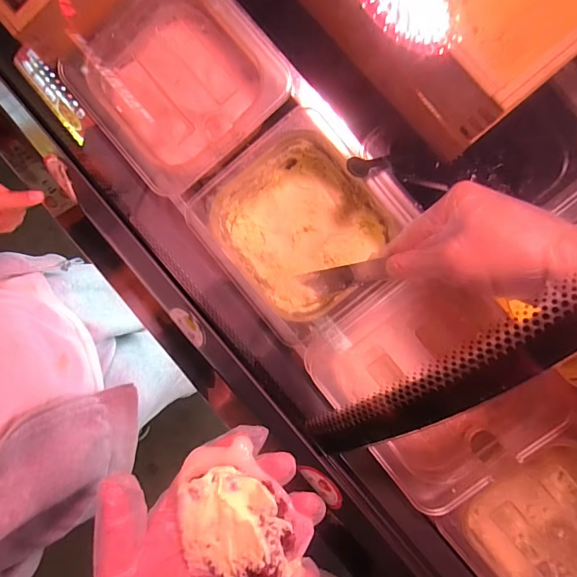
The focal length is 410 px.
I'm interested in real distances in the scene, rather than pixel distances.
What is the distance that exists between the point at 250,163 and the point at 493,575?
0.435m

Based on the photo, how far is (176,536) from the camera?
288 millimetres

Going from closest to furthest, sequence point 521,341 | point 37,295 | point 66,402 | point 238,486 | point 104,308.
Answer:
point 521,341, point 238,486, point 66,402, point 37,295, point 104,308

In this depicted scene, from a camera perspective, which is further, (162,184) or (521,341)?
(162,184)

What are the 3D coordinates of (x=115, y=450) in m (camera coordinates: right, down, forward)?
(-0.201, 0.186, 0.463)

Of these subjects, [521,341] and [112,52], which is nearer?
[521,341]

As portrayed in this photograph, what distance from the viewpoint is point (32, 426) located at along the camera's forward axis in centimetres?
36.9

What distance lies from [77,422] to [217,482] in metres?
0.228

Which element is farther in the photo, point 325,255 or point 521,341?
point 325,255

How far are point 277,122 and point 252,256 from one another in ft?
0.448

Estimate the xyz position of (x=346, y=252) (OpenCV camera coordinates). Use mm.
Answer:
(57, -36, 418)

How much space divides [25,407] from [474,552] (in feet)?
1.428

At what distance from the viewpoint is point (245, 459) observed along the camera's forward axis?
287 millimetres

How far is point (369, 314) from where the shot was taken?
0.374 m

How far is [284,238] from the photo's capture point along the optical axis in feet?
1.396

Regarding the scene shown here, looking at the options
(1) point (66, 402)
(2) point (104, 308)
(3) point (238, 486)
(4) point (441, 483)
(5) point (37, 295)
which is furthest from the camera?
(2) point (104, 308)

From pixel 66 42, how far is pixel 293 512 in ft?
1.416

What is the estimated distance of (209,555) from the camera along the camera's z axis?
0.278m

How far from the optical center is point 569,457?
0.406 m

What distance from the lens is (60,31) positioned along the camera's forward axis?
352 mm

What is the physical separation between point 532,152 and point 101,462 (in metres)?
0.544

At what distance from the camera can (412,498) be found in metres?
0.364

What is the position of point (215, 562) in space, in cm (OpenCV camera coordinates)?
(-5.0, 18.7, 27.8)
